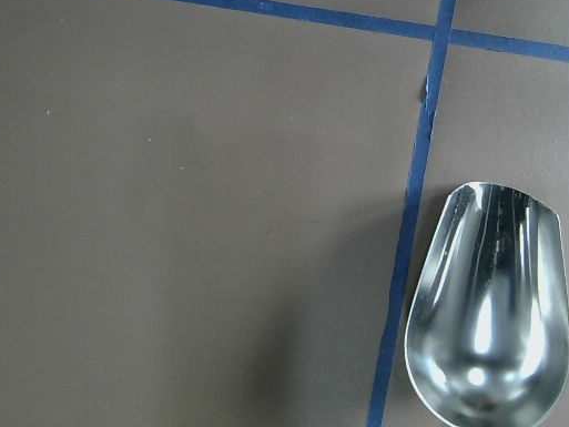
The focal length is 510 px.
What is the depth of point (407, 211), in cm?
34.9
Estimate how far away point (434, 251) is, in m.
0.330
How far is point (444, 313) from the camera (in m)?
0.326
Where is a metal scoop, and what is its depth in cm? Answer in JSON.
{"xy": [488, 332], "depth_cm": 32.3}
